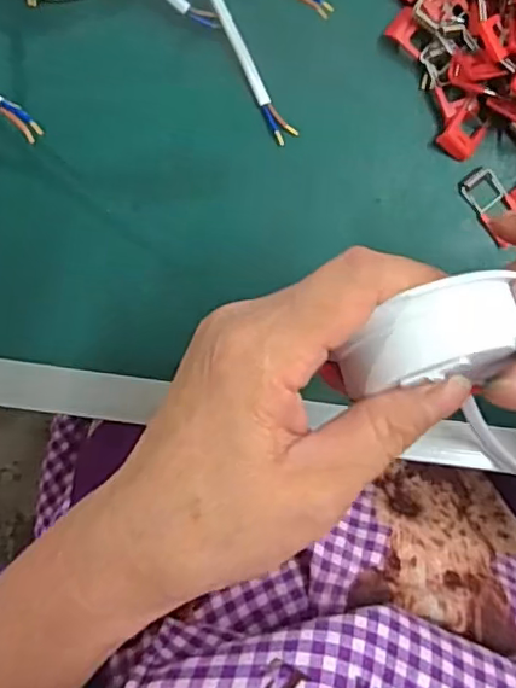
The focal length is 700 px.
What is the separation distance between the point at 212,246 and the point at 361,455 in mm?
144

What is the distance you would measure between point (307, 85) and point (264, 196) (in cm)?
5.6

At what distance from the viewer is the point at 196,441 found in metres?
0.20

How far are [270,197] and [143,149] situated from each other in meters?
0.06

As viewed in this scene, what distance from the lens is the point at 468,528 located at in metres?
0.35

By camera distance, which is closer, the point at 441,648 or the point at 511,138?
the point at 441,648

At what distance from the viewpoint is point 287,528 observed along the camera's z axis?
20.8 centimetres

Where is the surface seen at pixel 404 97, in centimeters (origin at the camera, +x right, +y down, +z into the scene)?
(6.9, -11.7, 31.4)

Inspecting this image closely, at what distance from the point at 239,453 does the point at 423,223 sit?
165 mm

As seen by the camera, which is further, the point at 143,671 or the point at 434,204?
the point at 434,204

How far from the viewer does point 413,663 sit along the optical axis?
10.25 inches

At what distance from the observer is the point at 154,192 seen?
1.055 ft

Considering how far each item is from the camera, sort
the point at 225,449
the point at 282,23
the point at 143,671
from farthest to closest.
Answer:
the point at 282,23 → the point at 143,671 → the point at 225,449

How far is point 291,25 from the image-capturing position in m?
0.31

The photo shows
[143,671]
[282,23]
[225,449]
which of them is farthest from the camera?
[282,23]

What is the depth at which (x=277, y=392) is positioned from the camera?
0.20m

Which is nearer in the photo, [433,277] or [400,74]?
[433,277]

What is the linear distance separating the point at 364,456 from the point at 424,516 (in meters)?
0.15

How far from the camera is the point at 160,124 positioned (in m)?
0.32

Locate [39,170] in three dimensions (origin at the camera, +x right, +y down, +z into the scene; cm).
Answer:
(-9.9, -8.0, 32.0)

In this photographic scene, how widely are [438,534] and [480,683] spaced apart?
0.08m

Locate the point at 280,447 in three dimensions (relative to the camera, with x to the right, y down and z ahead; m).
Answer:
(0.007, 0.029, 0.213)

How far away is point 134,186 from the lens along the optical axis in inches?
12.64
